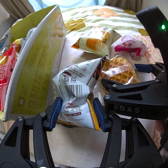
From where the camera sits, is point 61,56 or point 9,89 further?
point 61,56

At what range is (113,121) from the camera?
0.065 m

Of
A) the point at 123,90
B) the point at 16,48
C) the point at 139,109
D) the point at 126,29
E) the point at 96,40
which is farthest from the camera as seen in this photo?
the point at 126,29

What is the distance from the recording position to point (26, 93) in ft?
0.285

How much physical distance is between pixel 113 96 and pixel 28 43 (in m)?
0.124

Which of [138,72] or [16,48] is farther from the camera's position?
[16,48]

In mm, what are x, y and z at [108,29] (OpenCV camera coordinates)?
(55, -114, 133)

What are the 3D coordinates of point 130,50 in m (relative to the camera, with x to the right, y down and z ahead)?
(0.118, -0.082, 0.162)

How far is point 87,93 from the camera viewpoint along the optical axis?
0.100 meters

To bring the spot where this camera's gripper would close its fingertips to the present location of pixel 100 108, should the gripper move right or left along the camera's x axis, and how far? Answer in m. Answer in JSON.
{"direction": "right", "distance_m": 0.030}

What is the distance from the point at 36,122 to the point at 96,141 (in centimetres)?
12.9

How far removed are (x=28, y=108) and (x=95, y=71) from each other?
0.110 metres

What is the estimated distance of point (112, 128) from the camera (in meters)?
0.058

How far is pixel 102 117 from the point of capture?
2.85 inches

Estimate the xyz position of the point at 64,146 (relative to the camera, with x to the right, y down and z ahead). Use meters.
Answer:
(-0.038, 0.140, 0.131)

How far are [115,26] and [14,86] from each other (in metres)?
0.672

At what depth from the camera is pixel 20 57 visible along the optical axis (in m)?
0.070

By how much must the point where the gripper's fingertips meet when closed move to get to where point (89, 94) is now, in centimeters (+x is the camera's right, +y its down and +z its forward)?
(1.9, -1.4, -2.8)

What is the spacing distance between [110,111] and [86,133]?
9.8 centimetres

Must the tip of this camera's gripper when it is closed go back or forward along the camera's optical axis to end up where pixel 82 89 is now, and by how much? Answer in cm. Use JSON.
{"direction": "back", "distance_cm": 3.0}

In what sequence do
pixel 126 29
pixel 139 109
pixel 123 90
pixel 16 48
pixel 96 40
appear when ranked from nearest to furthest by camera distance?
1. pixel 139 109
2. pixel 123 90
3. pixel 96 40
4. pixel 16 48
5. pixel 126 29

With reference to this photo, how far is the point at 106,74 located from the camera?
0.135 m

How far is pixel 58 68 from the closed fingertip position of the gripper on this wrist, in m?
0.099

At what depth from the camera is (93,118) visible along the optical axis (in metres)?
0.086

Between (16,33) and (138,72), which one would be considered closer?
(138,72)

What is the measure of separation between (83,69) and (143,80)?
138 millimetres

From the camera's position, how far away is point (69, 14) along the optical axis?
620mm
